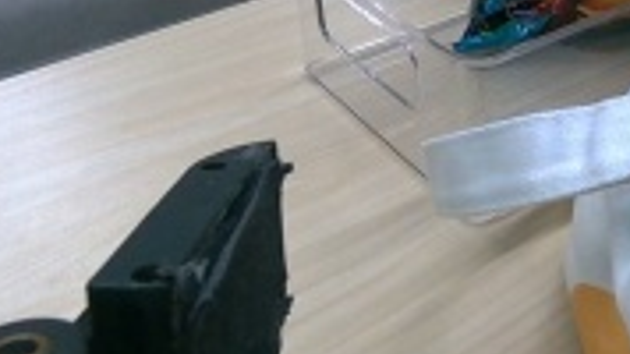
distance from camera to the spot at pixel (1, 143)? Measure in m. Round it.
0.39 meters.
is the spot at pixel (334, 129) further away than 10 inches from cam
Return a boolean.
True
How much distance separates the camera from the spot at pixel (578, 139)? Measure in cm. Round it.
19 centimeters.
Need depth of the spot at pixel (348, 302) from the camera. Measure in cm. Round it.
29 centimeters.
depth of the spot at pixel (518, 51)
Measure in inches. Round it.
11 inches.
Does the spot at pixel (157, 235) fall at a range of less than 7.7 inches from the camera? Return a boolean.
True
